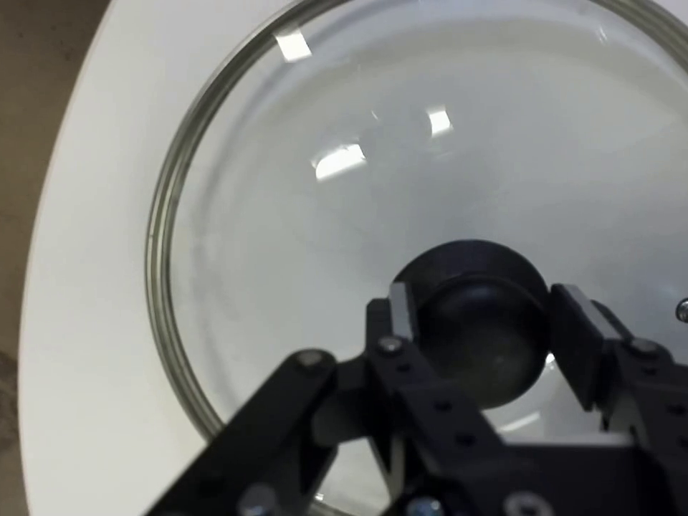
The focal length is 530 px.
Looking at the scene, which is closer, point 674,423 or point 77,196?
point 674,423

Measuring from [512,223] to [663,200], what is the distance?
0.202 ft

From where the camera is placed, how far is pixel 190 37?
0.23 m

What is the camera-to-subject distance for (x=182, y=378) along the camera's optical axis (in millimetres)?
244

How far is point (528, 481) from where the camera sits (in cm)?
7.5

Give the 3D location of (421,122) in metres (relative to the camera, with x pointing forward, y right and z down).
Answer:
(0.217, 0.033, -0.056)

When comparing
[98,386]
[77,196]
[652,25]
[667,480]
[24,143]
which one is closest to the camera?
[667,480]

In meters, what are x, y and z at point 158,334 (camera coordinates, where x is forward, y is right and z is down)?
(0.239, -0.081, 0.034)

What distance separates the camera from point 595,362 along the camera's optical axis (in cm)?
13.3

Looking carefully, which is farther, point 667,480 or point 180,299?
point 180,299

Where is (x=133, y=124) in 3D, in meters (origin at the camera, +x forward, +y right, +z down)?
(0.240, -0.092, -0.059)

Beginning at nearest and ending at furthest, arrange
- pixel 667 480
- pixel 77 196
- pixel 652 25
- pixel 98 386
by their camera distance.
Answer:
pixel 667 480, pixel 652 25, pixel 77 196, pixel 98 386

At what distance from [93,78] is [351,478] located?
22.5 centimetres

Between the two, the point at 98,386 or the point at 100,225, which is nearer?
the point at 100,225

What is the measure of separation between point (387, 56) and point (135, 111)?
0.369ft

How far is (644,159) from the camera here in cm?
20.5

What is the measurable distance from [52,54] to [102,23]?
3.328ft

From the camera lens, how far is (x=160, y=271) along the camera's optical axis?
0.23m

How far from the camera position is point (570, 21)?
0.647 feet

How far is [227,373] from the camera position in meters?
0.27

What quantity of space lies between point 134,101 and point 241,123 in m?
0.05

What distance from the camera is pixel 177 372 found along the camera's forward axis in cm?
24.3

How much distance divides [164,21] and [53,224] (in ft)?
0.36
